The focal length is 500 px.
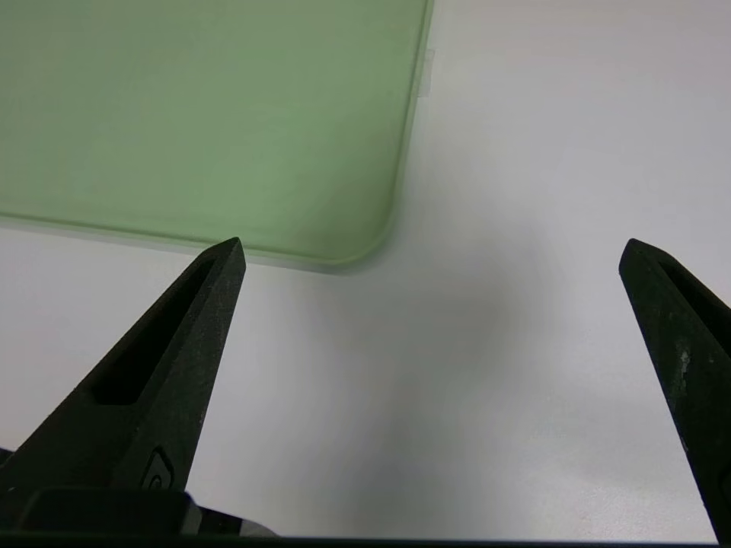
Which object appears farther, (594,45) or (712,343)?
(594,45)

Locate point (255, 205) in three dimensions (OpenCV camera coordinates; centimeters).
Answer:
(-6.6, -4.2, 30.3)

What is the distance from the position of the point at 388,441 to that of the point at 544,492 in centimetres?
7.9

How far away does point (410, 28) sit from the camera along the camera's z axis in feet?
0.980

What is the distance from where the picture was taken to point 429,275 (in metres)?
0.267

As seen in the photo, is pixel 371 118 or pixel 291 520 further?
pixel 371 118

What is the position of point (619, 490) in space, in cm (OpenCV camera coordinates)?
(11.9, 10.1, 22.3)

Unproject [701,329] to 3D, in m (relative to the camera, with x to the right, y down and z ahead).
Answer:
(0.059, 0.010, 0.084)

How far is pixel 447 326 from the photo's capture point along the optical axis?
0.259 m

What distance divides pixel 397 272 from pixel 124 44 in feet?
0.861

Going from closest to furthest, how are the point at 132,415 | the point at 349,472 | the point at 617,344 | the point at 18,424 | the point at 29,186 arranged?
the point at 132,415 → the point at 617,344 → the point at 349,472 → the point at 18,424 → the point at 29,186

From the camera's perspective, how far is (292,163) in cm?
30.2

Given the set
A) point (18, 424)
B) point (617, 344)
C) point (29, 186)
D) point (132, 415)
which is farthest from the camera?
point (29, 186)

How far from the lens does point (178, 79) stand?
1.107 ft

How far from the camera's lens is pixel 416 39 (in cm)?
29.6

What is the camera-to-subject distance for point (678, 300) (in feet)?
0.298

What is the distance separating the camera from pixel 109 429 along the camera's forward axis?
6.9 centimetres

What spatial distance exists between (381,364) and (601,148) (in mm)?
164

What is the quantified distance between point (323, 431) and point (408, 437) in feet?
0.152

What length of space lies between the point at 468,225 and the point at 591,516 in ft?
0.506

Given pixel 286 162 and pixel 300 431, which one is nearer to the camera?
pixel 300 431

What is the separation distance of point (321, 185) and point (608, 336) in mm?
177

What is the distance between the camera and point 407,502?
0.811 feet
